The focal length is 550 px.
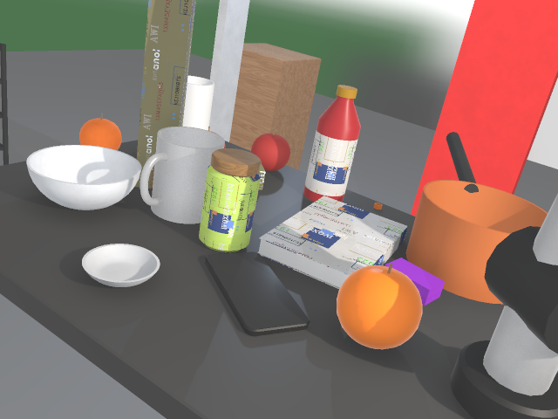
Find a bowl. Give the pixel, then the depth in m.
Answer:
(120,264), 0.600 m

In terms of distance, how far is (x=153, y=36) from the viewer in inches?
28.25

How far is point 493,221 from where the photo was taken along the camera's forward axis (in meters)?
0.793

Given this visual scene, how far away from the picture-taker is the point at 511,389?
18.59 inches

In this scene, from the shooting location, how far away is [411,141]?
15.341ft

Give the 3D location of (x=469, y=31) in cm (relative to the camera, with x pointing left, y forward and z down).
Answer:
(-69.1, 200.2, -64.3)

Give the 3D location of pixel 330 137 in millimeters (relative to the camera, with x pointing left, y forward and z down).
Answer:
(-78, 828, -108)

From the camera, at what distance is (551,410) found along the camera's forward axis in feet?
1.501

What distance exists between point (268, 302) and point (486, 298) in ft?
0.923

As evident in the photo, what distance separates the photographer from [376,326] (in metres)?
0.510

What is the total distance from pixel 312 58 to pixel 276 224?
2243 mm

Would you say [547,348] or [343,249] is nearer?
[547,348]

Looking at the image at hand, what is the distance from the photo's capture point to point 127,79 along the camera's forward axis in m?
4.906

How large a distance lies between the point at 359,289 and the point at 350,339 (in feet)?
0.216

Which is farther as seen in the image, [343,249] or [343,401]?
[343,249]

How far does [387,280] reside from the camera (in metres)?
0.523

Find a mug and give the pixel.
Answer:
[180,173]

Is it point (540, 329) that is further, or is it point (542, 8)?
point (542, 8)

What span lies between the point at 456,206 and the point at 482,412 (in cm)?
38.3
